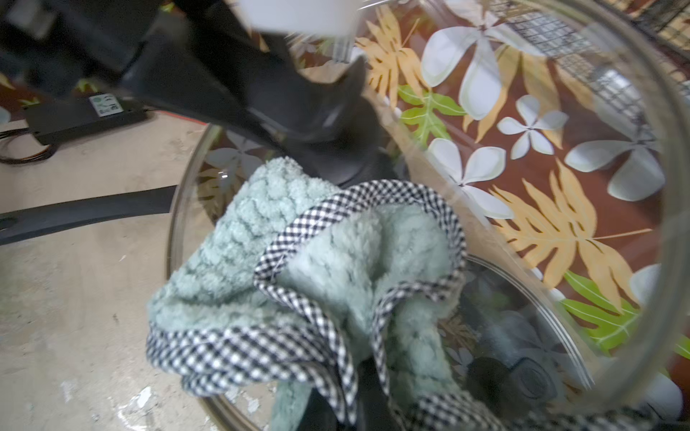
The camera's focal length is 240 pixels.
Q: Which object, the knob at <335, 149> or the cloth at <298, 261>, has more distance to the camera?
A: the knob
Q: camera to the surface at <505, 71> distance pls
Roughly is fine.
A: 406 millimeters
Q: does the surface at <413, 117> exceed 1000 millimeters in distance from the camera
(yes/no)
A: no
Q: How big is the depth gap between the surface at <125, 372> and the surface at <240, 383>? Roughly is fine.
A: 208 millimeters
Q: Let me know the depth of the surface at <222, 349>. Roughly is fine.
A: 68 millimeters
